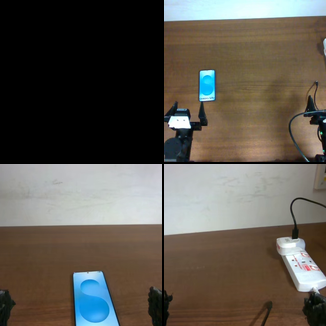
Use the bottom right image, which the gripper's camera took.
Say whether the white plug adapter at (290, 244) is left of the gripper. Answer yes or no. no
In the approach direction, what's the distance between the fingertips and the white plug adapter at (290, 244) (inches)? 10.7
